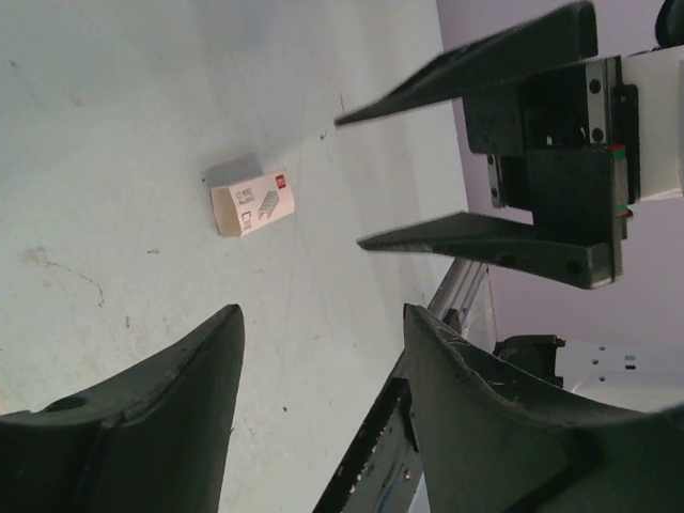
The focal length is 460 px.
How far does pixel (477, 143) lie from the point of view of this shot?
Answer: 26.9 centimetres
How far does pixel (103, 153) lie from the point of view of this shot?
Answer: 20.8 centimetres
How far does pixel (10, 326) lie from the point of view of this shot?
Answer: 17.3 centimetres
